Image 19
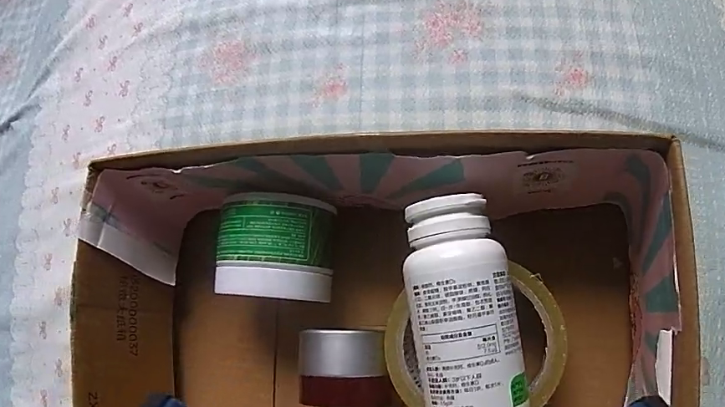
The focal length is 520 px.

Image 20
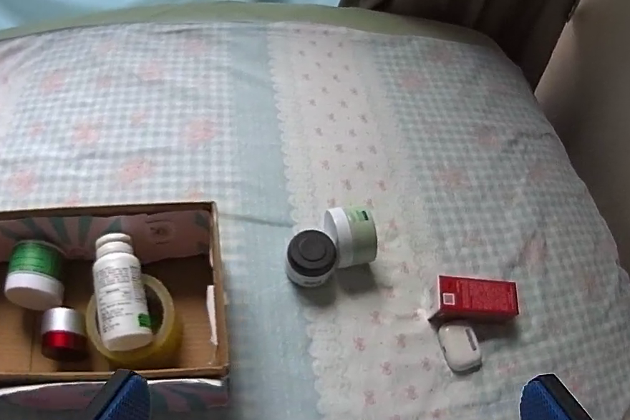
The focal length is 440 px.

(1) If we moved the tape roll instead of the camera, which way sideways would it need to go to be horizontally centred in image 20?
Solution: right
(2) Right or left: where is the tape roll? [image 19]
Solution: right
